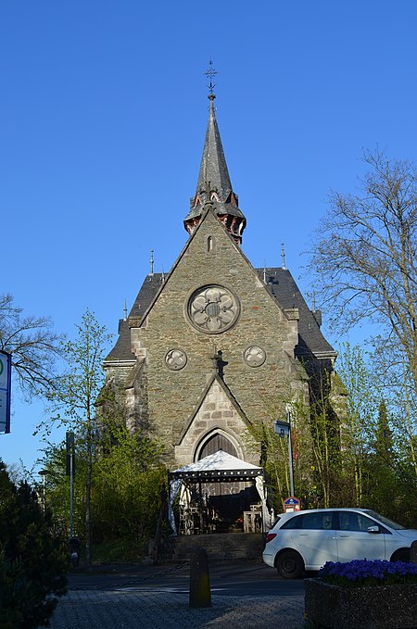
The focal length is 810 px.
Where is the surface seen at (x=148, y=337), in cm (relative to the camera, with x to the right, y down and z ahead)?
(-227, 88, 3081)

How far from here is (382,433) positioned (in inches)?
962

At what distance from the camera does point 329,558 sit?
15.6 metres

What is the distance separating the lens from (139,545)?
83.3 feet

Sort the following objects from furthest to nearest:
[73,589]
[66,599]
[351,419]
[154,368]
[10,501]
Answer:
[154,368]
[351,419]
[73,589]
[66,599]
[10,501]

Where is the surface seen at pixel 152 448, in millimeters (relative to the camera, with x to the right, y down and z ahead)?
(-2016, 4832, 29141)

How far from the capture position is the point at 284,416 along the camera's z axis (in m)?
28.5

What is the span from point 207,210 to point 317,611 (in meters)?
25.2

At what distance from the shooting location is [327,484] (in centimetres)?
2514

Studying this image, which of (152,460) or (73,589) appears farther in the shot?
(152,460)

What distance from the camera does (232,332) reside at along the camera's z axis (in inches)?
1208

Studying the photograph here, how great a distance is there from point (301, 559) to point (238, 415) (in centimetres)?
1258

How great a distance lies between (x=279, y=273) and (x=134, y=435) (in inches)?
587

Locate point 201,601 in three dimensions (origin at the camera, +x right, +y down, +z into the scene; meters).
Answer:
(-0.10, 4.05, 11.41)

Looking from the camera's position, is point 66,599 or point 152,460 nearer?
point 66,599

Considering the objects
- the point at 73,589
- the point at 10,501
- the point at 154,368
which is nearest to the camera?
the point at 10,501

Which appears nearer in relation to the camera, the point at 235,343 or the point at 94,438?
the point at 94,438

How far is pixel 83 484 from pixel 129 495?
2.01 metres

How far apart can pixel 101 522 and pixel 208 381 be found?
20.2 ft

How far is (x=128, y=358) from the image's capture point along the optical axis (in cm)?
3647

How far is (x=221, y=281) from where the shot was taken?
31.4 meters

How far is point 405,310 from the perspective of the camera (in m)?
18.4

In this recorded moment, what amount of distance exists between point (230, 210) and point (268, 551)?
2997cm
